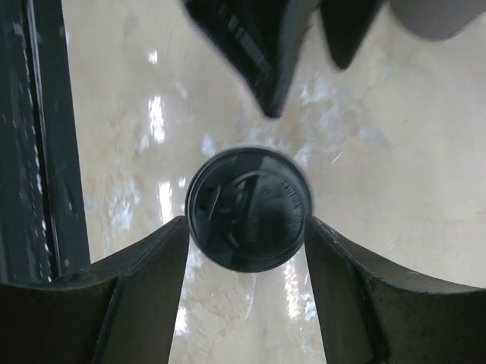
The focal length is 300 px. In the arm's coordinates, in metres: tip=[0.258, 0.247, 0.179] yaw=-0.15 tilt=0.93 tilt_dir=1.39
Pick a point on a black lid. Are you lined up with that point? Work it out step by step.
Black lid: pixel (248, 200)
Where the gripper would land, going straight down: (243, 217)
Gap right in the image ≈ 0.003 m
Gap up in the image ≈ 0.011 m
Image right, in the arm's axes = (cos(yaw), sin(yaw)) = (cos(-0.15), sin(-0.15)) = (0.989, -0.149)
Image up, in the arm's axes = (-sin(yaw), cos(yaw)) = (0.149, 0.989)
Move = gap right * image right + gap up * image up = 0.003 * (0.989, -0.149) + 0.011 * (0.149, 0.989) = (0.005, 0.010) m
New position = tip + move = (0.258, 0.247) + (0.005, 0.010) = (0.263, 0.257) m
Length of the move = sqrt(0.005^2 + 0.010^2) = 0.011 m
Lined up (within 0.02 m)? 0.011 < 0.02, so yes
